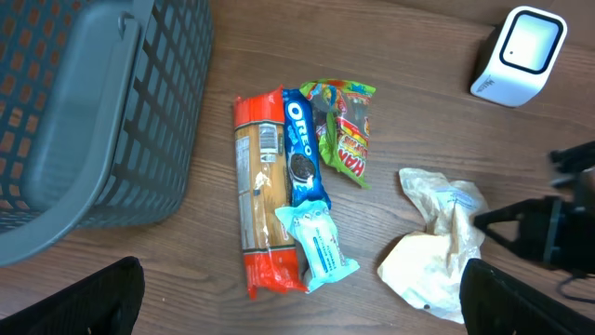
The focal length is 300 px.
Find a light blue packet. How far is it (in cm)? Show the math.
Pixel: (307, 220)
Endpoints: (302, 203), (334, 281)
Size in pixels = √((334 − 302)² + (281 − 203)²) = 84 px
Real size ≈ 11.3 cm
Distance = focal length × real size / size in pixels = 300 × 11.3 / 84 = 40.4 cm
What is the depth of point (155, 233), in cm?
44.7
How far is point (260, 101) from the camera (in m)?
0.451
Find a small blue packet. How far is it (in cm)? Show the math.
Pixel: (300, 143)
Endpoints: (297, 90), (310, 200)
Size in pixels = √((310 − 297)² + (200 − 90)²) = 111 px
Real size ≈ 17.3 cm
Distance = focal length × real size / size in pixels = 300 × 17.3 / 111 = 46.8 cm
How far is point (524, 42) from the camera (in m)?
0.454
